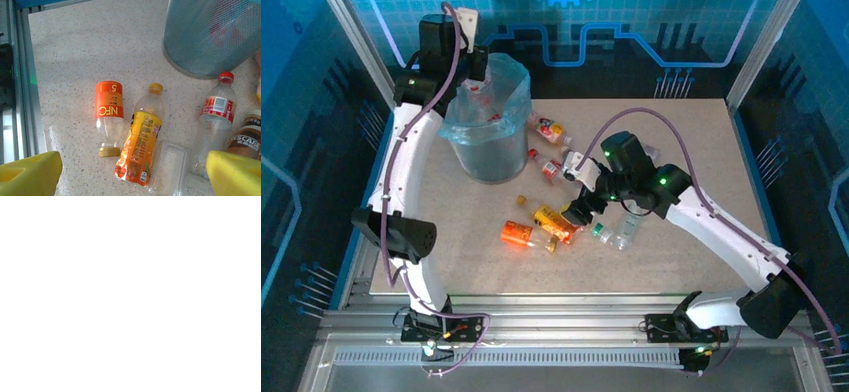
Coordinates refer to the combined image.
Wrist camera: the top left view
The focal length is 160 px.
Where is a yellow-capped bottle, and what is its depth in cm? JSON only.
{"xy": [142, 141], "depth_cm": 28.3}
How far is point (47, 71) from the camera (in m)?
0.412
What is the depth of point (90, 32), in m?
0.469
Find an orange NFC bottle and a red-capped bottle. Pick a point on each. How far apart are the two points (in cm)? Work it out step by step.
Orange NFC bottle: pixel (109, 116), depth ≈ 30.3 cm
Red-capped bottle: pixel (216, 116), depth ≈ 30.4 cm
Offset in the image plane ≈ 20.4 cm
Depth offset = 30.4 − 30.3 = 0.1 cm
Distance = √(offset in the image plane² + depth offset²) = √(20.4² + 0.1²) = 20.4 cm
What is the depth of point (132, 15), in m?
0.499
